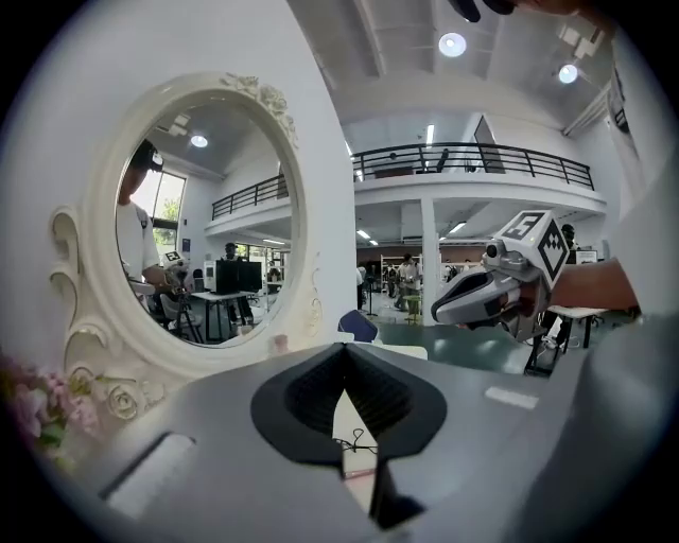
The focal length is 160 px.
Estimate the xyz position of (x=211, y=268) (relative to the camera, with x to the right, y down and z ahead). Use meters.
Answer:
(-1.782, -0.006, 1.847)

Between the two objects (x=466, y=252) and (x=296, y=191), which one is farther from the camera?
(x=466, y=252)

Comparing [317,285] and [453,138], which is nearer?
[317,285]

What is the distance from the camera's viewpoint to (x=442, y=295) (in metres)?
0.194

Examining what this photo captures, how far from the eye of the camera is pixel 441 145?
101.19 inches

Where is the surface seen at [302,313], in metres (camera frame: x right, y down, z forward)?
(-0.123, 0.140, 0.489)

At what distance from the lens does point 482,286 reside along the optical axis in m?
0.153

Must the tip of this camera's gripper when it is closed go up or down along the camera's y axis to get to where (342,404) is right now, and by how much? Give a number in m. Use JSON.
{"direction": "down", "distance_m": 0.298}

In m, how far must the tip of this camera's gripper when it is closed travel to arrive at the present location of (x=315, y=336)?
0.492

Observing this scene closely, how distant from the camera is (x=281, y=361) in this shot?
0.078m

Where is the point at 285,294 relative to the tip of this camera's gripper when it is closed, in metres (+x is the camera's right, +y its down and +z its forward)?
(-0.173, 0.020, 0.345)

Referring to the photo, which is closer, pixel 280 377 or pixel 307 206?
pixel 280 377

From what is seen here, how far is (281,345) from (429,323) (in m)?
3.117

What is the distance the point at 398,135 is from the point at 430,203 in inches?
97.44

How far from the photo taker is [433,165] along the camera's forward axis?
2.734 m

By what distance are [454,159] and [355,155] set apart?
2.155m

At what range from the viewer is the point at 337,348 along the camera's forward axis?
98 mm

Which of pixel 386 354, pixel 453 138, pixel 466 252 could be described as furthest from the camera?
pixel 466 252

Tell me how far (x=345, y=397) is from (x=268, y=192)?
461.9 centimetres

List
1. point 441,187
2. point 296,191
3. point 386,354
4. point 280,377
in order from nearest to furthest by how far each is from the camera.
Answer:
point 280,377
point 386,354
point 296,191
point 441,187

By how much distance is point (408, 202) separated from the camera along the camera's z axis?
2.858m

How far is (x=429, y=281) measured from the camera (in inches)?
104.75

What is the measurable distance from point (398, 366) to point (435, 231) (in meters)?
3.097

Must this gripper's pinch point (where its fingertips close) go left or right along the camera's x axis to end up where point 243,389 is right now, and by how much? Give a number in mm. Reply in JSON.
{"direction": "left", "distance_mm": 49}

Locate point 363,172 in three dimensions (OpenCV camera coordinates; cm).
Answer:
(46.6, -211.3, 316.3)

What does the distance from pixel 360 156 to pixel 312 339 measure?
385.1 cm

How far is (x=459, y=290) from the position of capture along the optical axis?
192 millimetres
